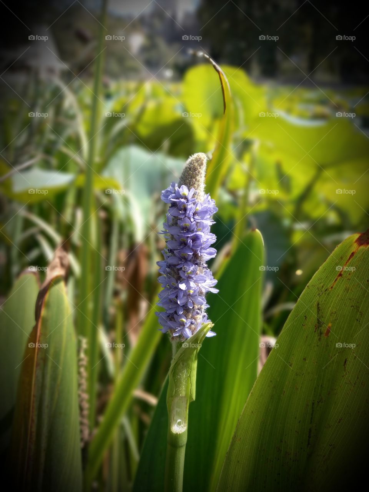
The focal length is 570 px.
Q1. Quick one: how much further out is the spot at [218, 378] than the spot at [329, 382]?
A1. 47 mm

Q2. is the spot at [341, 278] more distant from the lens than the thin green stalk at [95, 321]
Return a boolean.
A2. false

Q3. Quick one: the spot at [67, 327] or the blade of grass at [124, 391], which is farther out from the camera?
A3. the blade of grass at [124, 391]

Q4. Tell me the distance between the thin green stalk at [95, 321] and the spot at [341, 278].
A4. 227 mm

